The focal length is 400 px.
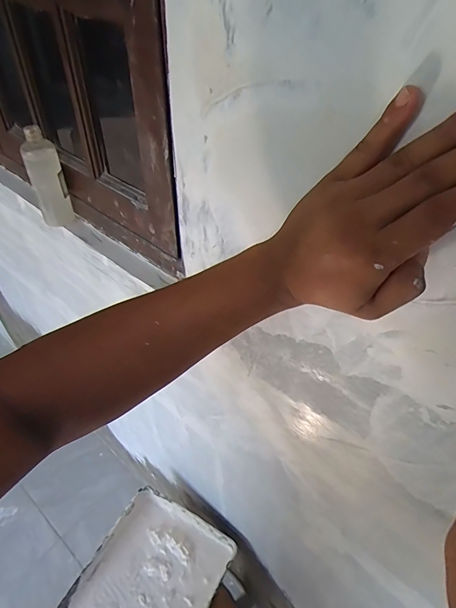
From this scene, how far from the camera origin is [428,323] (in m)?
0.296

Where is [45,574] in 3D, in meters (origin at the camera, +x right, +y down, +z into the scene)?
(-0.583, 0.866, 1.271)

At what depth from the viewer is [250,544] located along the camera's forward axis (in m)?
0.915

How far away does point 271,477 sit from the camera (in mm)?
638

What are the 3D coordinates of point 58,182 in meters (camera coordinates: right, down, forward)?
(-0.265, -0.190, 0.622)

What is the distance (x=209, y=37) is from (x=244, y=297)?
19.7cm

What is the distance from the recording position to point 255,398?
1.745ft

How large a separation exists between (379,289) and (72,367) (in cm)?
22.9

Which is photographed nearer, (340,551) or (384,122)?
(384,122)

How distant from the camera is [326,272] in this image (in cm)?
25.7

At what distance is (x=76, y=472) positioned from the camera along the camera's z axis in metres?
1.495

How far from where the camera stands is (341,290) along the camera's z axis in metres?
0.259

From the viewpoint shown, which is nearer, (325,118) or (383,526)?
(325,118)

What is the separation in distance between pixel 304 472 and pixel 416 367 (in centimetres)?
28.0

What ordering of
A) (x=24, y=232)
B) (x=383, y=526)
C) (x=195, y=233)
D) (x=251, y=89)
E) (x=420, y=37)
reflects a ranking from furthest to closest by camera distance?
1. (x=24, y=232)
2. (x=383, y=526)
3. (x=195, y=233)
4. (x=251, y=89)
5. (x=420, y=37)

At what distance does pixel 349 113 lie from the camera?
0.251 metres

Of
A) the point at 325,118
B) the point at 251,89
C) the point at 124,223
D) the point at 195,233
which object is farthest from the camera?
the point at 124,223

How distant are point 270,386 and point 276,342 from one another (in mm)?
83

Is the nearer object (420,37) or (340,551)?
(420,37)

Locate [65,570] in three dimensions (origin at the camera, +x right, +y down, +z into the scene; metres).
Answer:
(-0.527, 0.862, 1.286)

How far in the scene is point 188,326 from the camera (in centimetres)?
30.0

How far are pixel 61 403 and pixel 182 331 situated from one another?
110 mm

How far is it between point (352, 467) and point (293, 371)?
0.133m
